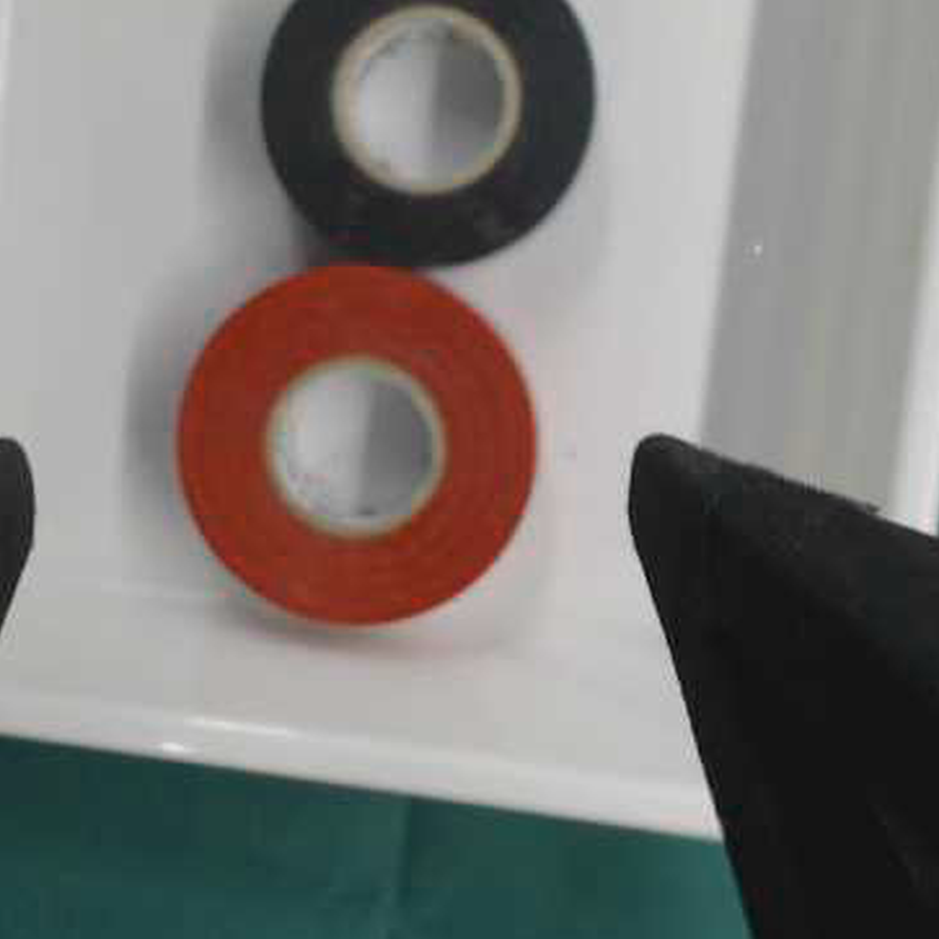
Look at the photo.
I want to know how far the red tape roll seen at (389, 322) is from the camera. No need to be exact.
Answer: 0.33 metres
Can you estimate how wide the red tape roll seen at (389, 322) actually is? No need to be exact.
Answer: 0.07 metres
